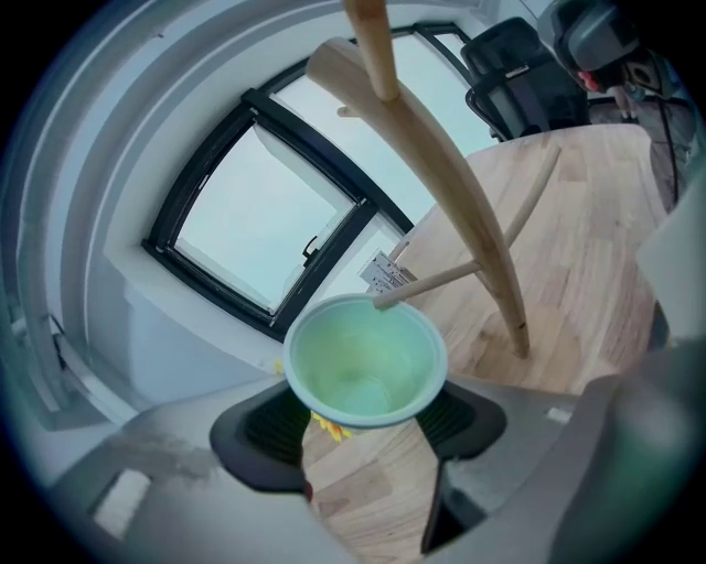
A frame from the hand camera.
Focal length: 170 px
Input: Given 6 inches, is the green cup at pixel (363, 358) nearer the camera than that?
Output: yes
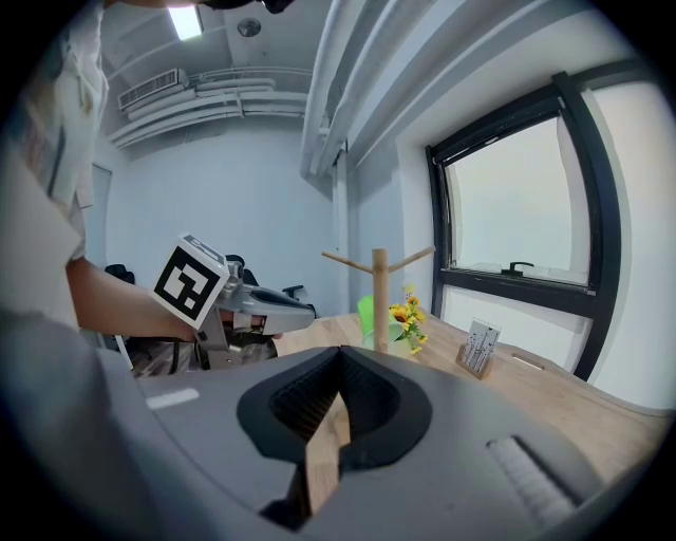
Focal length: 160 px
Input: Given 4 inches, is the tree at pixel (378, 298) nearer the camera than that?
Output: no
